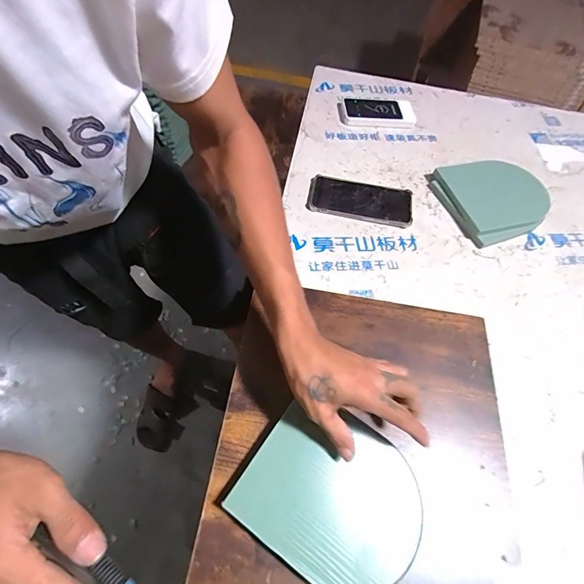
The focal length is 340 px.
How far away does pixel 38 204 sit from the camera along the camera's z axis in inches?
11.42

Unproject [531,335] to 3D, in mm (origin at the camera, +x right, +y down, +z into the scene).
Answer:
(327, 59, 460)

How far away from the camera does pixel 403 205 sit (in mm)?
551

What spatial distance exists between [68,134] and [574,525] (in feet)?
1.932

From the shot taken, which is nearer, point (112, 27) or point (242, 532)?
point (112, 27)

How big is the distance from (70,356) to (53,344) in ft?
0.276

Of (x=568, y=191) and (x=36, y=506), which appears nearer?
(x=36, y=506)

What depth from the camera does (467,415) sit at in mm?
401

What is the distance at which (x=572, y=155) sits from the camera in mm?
649

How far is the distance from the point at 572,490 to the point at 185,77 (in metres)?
0.555

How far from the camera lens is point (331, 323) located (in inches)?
17.85

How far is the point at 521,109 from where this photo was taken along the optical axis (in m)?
0.698

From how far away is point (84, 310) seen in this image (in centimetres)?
64.3

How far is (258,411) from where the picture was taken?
0.384 metres

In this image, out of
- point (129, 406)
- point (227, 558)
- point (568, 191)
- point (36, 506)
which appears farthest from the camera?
point (129, 406)

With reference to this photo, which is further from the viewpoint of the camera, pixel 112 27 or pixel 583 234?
pixel 583 234

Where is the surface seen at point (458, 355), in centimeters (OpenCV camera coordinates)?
(21.5, 8.2, 43.5)

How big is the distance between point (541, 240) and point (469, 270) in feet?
0.481

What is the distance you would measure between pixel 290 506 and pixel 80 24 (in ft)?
1.345

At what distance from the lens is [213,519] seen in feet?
1.082

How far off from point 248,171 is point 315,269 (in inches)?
7.69

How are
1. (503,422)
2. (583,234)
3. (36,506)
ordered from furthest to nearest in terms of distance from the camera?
(583,234) > (503,422) > (36,506)

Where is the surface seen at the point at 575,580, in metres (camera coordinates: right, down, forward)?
(0.278, 0.283, 0.330)
